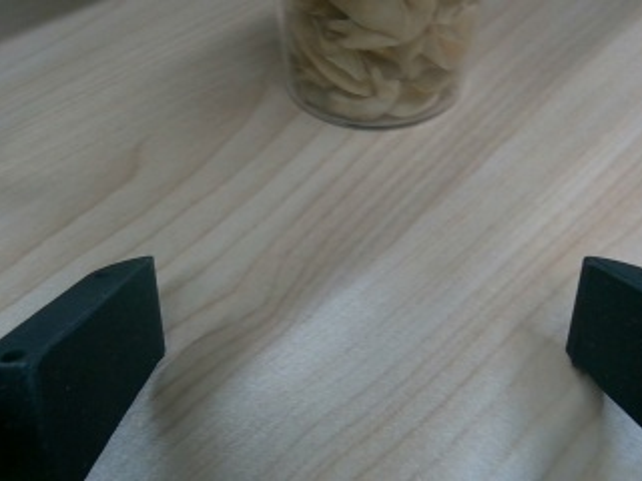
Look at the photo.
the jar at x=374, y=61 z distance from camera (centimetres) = 15.3
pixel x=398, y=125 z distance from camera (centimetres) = 17.3
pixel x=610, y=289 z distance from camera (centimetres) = 8.2
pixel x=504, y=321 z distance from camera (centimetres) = 12.4
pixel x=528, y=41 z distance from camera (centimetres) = 20.5
